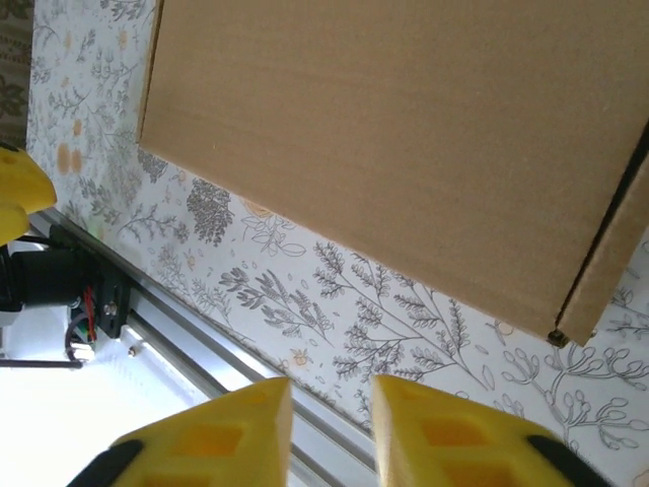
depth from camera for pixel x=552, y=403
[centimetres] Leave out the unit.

17

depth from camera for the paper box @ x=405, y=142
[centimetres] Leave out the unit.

15

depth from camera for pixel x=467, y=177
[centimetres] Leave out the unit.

14

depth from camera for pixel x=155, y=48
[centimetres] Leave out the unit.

26

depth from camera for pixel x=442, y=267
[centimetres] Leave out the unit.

14

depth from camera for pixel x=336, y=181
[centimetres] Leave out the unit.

17

